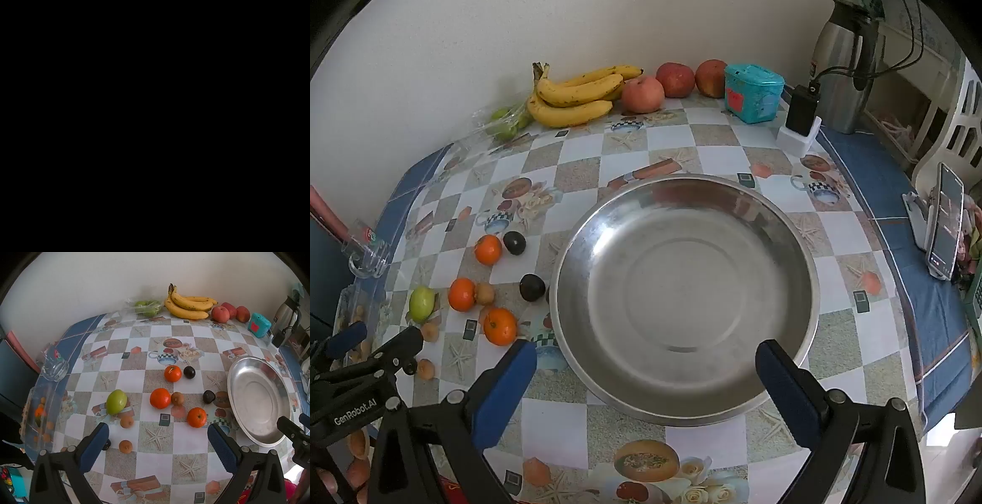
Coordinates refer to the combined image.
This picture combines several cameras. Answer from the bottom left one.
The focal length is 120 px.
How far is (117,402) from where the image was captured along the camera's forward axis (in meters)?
0.22

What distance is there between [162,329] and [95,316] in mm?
417

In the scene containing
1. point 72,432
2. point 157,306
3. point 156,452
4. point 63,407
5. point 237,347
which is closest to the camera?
point 156,452

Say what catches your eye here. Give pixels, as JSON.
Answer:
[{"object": "clear bag", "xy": [143, 306]}, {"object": "container", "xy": [38, 418]}]

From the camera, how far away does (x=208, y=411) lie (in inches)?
8.84

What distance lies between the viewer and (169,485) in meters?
0.16

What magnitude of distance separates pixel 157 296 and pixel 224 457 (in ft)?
1.92

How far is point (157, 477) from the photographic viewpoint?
17.5cm

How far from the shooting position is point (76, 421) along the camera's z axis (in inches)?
9.33

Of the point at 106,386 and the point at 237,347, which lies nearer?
the point at 106,386

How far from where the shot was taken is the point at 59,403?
10.40 inches

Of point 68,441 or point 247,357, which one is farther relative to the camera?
point 247,357

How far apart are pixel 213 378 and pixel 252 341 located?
27.6cm

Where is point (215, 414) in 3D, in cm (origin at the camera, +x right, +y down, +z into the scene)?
(12.0, 5.4, 22.0)

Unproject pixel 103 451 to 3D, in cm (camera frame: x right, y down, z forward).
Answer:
(-11.0, 13.0, 20.4)

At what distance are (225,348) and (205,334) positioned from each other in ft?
0.26

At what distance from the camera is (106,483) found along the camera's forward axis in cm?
16.8

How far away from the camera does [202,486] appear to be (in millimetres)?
155
